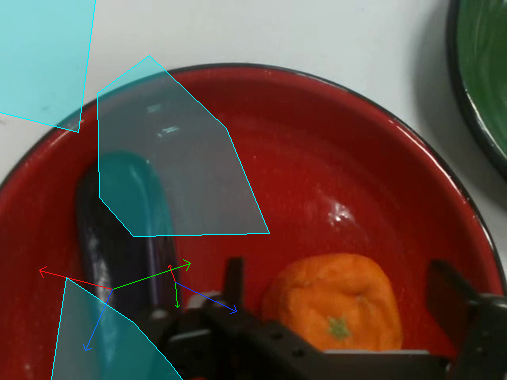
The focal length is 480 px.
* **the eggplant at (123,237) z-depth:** 8 inches.
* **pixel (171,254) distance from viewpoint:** 9 inches.
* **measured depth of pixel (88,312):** 9 inches.
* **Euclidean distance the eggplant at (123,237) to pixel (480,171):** 7 inches.
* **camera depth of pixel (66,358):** 9 inches.
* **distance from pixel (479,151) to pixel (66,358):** 9 inches.
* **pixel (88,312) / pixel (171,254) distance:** 2 inches.
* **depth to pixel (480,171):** 10 inches.
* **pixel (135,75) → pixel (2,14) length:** 3 inches.
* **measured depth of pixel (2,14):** 10 inches.
